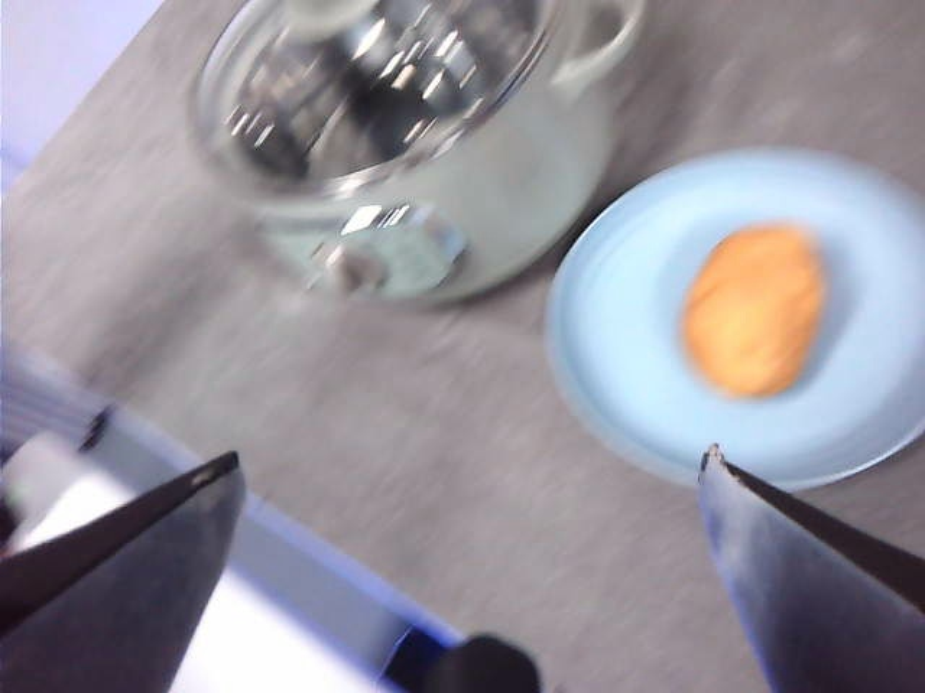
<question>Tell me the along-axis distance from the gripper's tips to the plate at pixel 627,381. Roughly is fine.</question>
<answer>9 inches</answer>
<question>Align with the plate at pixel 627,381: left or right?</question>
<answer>right</answer>
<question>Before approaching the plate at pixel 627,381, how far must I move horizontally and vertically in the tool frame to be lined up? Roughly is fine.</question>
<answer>3 inches to the right; 3 inches down</answer>
